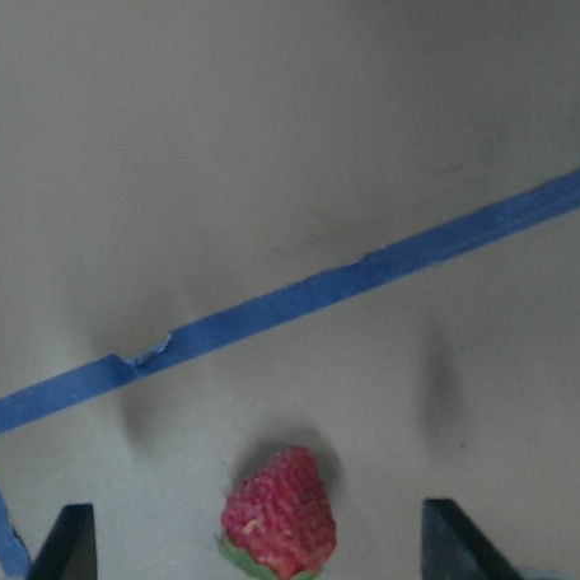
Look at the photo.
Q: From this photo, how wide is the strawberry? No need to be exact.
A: 3 cm
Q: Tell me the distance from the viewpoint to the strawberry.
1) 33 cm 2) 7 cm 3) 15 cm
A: 3
